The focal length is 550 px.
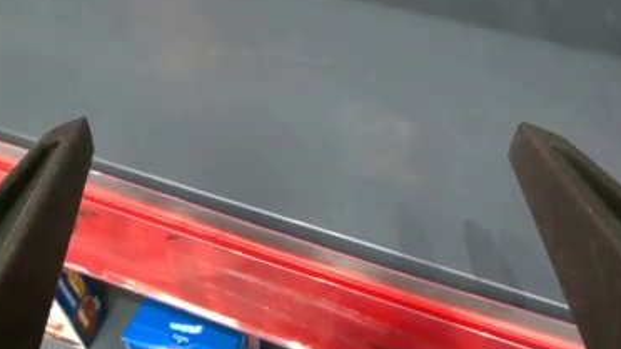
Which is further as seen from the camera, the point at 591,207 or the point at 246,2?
the point at 246,2

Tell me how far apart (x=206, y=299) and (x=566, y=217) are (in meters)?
0.13

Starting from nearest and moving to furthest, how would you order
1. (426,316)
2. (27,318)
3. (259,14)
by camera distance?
(27,318)
(426,316)
(259,14)

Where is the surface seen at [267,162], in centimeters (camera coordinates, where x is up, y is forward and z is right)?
(0.4, 19.4, -1.5)

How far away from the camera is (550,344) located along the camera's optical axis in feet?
0.54

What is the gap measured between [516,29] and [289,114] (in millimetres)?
115

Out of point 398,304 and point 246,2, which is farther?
point 246,2

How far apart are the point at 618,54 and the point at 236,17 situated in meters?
0.17

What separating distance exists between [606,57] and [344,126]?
0.399 ft

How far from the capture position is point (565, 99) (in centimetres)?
22.3

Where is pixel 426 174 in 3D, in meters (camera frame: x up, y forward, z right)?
(0.000, 0.196, 0.040)

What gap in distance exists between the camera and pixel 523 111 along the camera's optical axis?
0.22 metres

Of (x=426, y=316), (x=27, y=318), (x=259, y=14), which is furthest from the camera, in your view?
(x=259, y=14)

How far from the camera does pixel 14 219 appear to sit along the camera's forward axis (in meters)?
0.09

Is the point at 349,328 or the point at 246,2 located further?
the point at 246,2

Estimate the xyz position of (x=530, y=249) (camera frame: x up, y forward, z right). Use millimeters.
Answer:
(-24, 182, 70)

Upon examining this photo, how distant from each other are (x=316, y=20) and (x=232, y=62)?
46mm

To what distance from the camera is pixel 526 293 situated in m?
0.17

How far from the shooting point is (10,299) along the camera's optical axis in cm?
7.7

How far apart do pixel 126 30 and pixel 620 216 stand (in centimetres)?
20.3

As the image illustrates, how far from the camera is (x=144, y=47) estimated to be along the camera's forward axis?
22.8 centimetres

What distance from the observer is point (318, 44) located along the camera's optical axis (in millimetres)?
235

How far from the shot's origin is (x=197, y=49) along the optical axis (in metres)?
0.23
